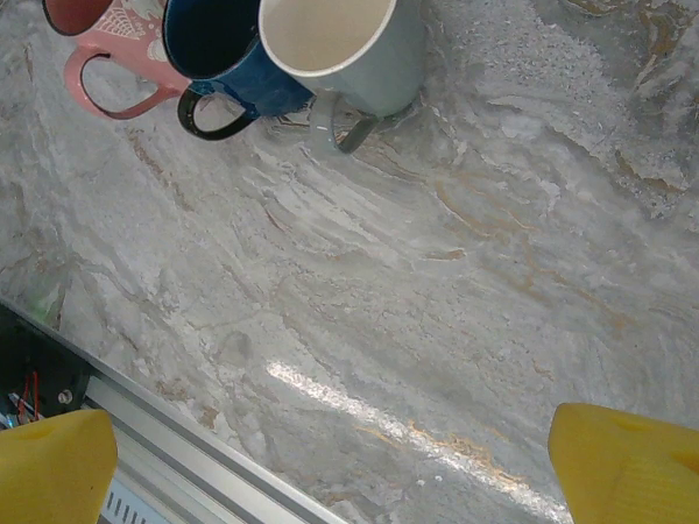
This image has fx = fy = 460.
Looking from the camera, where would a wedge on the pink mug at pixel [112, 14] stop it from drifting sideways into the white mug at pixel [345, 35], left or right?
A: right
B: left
A
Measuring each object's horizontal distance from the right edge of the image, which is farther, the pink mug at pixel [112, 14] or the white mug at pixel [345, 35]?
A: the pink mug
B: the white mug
A
